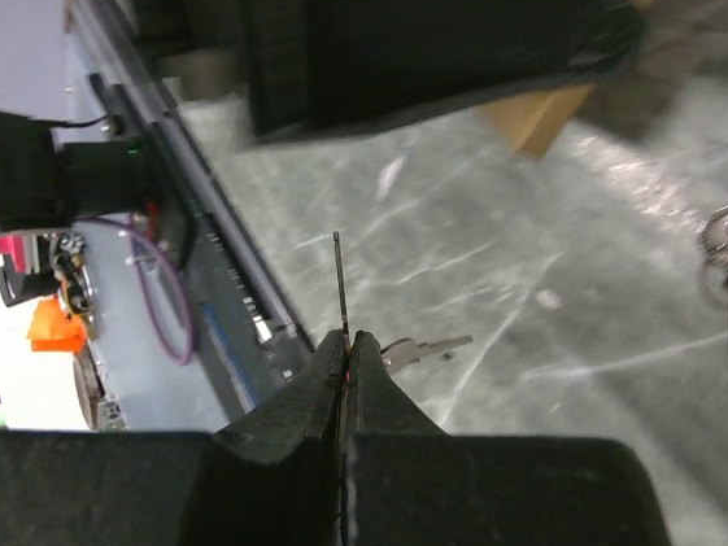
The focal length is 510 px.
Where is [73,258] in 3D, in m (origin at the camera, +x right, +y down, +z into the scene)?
(-0.440, -0.022, 0.771)

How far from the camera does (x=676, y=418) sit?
0.14 m

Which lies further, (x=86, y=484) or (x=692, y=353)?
(x=692, y=353)

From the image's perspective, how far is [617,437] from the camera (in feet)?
0.52

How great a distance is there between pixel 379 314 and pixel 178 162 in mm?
260

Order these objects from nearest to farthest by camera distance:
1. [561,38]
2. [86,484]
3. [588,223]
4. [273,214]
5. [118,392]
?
[86,484], [561,38], [588,223], [273,214], [118,392]

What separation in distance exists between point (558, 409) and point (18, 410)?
2.56m

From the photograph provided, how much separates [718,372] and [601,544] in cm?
13.2

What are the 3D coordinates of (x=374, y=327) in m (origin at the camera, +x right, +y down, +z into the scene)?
(0.005, 0.026, 0.246)

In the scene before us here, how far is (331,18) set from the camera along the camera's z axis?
86 mm

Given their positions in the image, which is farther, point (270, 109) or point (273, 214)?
point (273, 214)

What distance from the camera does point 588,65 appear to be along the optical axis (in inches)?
4.21

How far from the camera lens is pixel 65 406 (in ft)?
7.18

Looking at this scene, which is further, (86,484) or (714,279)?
(714,279)

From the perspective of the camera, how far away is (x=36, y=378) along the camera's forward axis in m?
2.24

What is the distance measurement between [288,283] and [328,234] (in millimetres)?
56

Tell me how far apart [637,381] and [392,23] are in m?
0.12

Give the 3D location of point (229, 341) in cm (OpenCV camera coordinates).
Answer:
(-10.2, 5.2, 38.6)

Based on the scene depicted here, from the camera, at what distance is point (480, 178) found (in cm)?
18.3

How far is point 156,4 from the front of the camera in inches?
3.31

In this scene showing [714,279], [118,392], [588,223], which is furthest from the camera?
[118,392]

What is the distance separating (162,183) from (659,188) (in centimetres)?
37.6

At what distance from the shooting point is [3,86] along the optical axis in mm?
615
